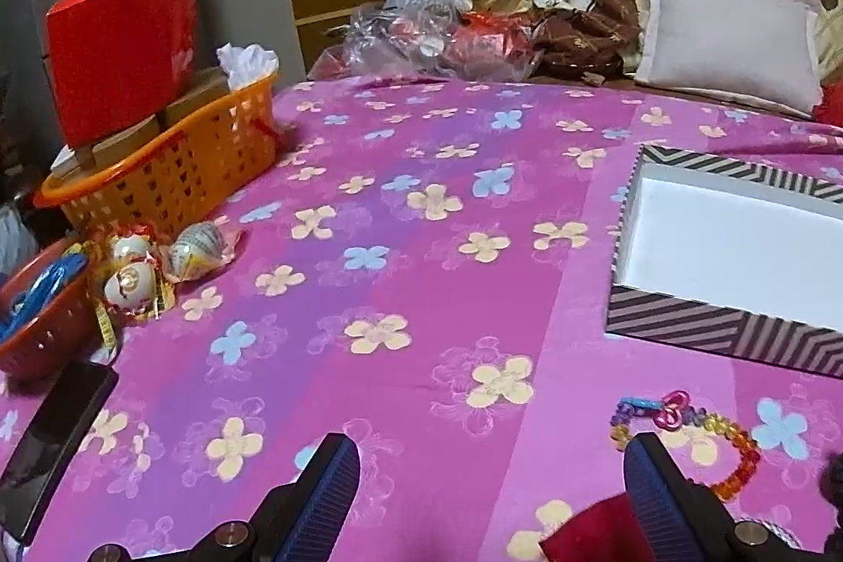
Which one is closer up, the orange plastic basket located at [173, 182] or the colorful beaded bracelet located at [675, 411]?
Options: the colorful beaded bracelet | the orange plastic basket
the colorful beaded bracelet
